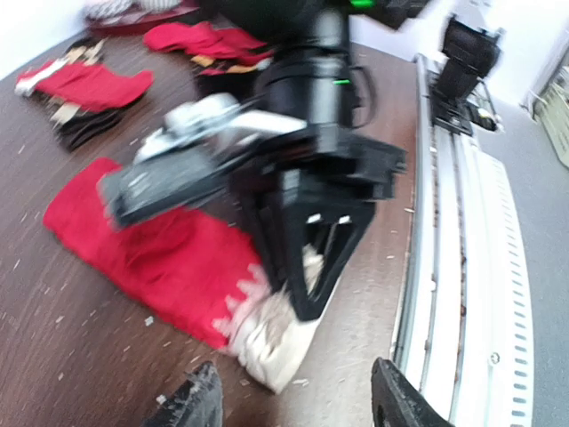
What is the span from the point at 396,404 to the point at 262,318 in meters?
0.106

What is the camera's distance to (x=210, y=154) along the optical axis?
126 millimetres

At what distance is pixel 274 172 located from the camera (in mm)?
144

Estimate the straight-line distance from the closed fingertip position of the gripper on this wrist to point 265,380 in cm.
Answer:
6.9

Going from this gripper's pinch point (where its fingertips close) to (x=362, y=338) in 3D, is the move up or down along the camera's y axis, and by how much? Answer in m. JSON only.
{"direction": "down", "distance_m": 0.024}

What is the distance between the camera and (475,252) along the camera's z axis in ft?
0.785

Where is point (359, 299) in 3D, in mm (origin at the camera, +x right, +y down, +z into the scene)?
(47, 54, 201)

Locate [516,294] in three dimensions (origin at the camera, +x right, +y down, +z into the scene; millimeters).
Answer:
(204, 65, 214)

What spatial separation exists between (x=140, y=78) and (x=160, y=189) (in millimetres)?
273

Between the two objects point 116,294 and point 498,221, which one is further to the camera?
point 498,221

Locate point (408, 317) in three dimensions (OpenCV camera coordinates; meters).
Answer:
(0.083, 0.068, 0.196)

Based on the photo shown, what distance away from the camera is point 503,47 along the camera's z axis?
447mm

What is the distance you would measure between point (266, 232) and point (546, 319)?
26.9 cm

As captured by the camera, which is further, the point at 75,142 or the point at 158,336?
the point at 75,142

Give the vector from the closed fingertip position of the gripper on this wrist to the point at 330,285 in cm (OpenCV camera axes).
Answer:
(2.1, -1.6, 7.6)

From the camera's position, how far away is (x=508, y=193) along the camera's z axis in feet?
0.982

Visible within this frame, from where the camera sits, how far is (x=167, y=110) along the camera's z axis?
29.6cm

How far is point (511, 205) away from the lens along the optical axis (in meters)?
0.286

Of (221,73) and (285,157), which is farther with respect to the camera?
(221,73)

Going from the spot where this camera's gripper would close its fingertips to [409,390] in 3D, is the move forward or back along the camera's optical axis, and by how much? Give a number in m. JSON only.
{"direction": "back", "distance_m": 0.024}

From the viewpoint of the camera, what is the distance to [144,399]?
140 millimetres

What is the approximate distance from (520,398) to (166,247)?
0.285 m

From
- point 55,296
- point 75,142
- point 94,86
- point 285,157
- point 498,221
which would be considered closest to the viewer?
point 285,157

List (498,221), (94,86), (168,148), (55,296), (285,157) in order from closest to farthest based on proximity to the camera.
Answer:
(168,148), (285,157), (55,296), (498,221), (94,86)

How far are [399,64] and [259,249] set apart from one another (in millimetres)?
491

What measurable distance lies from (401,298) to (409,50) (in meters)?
0.576

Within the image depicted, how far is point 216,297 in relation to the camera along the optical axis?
16.8 centimetres
